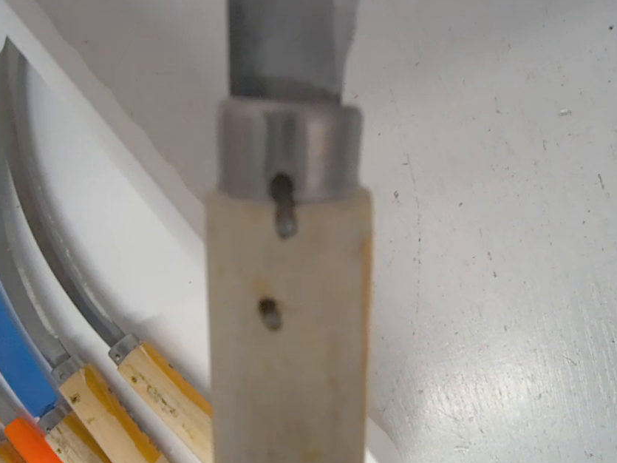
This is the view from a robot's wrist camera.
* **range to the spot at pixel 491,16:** 8.5 inches.
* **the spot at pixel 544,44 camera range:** 8.5 inches.
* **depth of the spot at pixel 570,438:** 9.4 inches.
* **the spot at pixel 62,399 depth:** 10.3 inches.
